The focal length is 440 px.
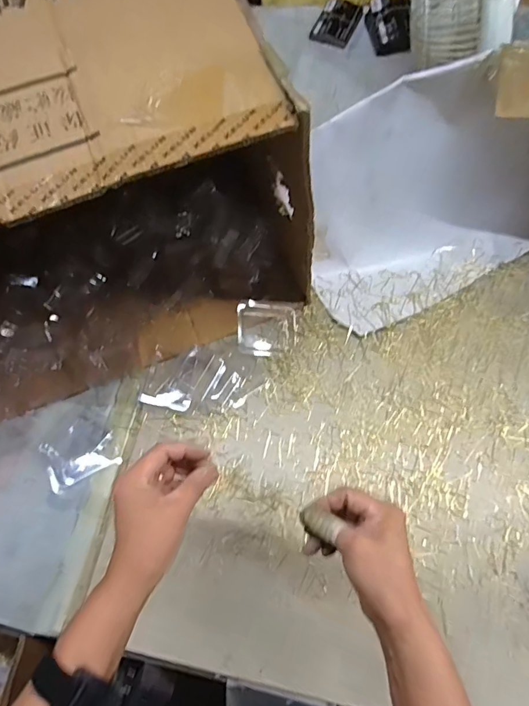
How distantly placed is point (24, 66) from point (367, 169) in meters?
0.424

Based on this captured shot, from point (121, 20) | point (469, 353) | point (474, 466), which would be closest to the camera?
point (121, 20)

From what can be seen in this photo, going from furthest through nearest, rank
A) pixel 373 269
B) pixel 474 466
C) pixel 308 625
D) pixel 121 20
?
pixel 373 269 > pixel 474 466 > pixel 308 625 > pixel 121 20

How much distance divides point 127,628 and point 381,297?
51.9 centimetres

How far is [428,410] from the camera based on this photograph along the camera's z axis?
0.585 metres

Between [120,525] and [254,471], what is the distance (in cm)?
23.9

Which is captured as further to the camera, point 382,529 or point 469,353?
point 469,353

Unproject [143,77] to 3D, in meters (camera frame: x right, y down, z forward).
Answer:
(-0.103, -0.234, 0.378)

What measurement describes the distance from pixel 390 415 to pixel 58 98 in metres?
0.500

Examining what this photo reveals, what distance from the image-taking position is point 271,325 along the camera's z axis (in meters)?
0.654

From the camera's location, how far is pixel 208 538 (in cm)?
53.7

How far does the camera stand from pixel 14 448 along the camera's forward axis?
0.589m

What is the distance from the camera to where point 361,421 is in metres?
0.585

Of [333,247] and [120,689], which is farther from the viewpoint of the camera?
[333,247]

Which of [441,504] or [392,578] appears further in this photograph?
[441,504]

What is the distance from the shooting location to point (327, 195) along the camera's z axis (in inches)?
24.79

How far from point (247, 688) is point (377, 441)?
313 millimetres

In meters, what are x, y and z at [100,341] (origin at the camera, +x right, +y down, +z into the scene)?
(-0.230, -0.015, 0.623)

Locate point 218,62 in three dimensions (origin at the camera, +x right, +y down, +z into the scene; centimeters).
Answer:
(-4.0, -25.0, 38.5)

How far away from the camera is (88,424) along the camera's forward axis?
60.9 centimetres

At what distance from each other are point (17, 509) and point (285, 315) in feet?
1.422

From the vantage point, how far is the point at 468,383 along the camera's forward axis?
0.600 m

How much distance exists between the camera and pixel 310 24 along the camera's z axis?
37.61 inches
